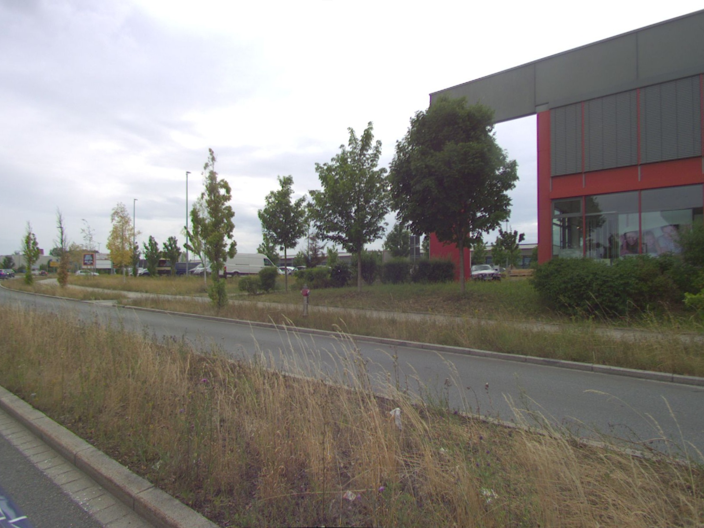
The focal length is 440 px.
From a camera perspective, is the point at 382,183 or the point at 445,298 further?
the point at 382,183

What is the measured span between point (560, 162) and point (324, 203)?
39.7ft

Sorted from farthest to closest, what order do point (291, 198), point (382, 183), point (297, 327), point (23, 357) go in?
1. point (291, 198)
2. point (382, 183)
3. point (297, 327)
4. point (23, 357)

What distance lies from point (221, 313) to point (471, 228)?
993 cm

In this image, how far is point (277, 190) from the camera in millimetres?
25187

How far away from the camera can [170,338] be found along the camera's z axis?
991cm

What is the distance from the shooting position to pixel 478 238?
17.8 metres

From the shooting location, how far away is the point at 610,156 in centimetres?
2102

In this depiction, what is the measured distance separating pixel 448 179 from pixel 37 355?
12941 mm

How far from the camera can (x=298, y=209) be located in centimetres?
2452

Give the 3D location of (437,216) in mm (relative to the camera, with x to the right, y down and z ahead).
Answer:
(3367, -1838, 17658)

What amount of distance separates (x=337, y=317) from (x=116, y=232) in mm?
32968

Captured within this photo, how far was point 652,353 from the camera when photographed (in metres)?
7.52

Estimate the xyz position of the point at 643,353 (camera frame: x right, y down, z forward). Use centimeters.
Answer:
(484, 144, 757)

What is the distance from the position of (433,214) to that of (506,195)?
3449 mm

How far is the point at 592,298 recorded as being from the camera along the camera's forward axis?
45.1 ft

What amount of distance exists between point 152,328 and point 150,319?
3103 millimetres

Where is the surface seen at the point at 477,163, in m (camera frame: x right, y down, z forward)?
(4.33, -3.38, 15.50)

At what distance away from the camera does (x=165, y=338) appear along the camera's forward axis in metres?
9.80

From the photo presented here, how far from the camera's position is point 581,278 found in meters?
13.7

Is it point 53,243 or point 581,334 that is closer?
point 581,334

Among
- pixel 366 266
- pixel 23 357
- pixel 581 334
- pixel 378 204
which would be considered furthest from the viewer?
pixel 366 266

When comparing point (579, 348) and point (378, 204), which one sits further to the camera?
point (378, 204)
